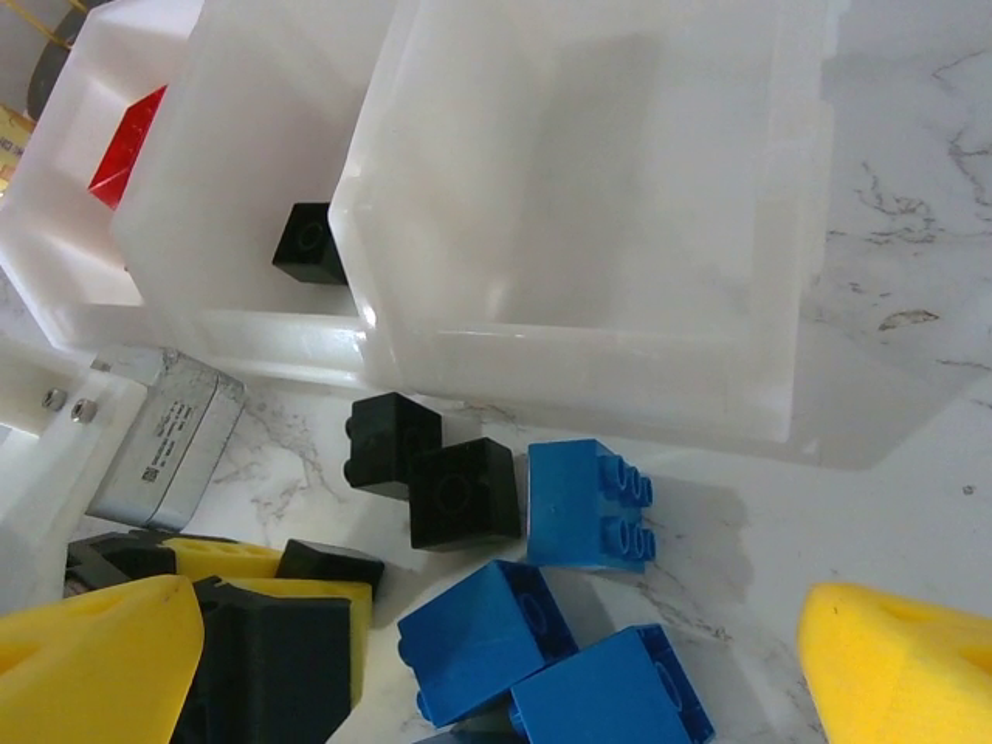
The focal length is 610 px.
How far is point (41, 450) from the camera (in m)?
0.14
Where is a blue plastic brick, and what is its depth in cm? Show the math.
Location: (493, 628)
Opposite edges: (417, 680), (550, 597)
Apparent size = √((550 - 417)² + (680 - 597)²) = 157 px
Actual size ≈ 4.6 cm
Depth = focal length × actual size / apparent size = 610 × 4.6 / 157 = 17.9 cm
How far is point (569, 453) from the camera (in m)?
0.16
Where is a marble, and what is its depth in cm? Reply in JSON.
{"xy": [876, 492], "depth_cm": 16.7}
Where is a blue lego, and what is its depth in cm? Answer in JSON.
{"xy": [625, 690], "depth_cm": 15.1}
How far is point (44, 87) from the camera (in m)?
0.49
